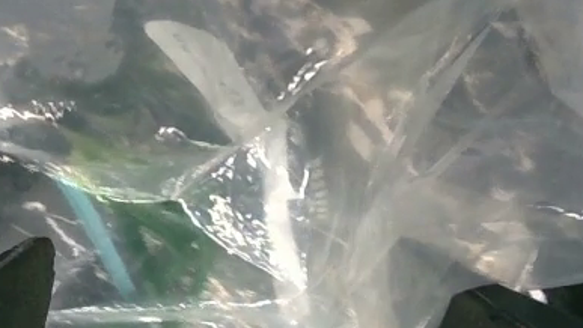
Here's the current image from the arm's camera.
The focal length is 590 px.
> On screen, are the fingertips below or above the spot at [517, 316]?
Above.
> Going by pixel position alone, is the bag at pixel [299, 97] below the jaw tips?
Nope.
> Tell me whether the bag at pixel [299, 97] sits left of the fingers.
nope
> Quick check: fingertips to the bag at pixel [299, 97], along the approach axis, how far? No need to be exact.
Roughly 6 centimetres.
